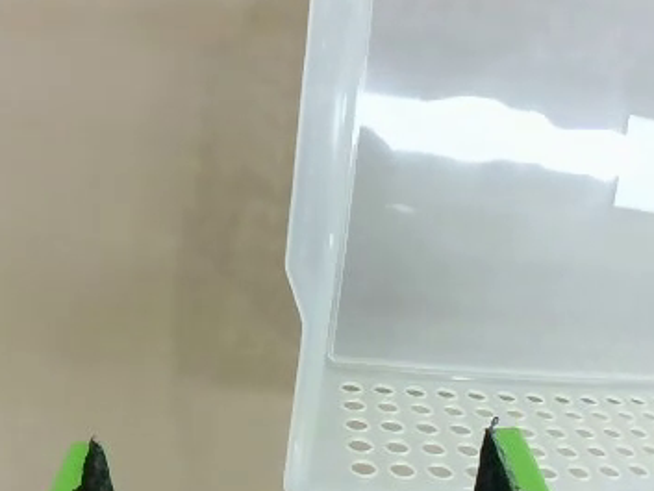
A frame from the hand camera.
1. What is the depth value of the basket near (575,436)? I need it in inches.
8.9
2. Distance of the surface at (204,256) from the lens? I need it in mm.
240
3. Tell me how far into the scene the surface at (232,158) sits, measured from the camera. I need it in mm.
232
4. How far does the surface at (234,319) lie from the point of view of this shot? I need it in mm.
247
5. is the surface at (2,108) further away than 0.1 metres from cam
Yes
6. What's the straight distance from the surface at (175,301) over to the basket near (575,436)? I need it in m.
0.156
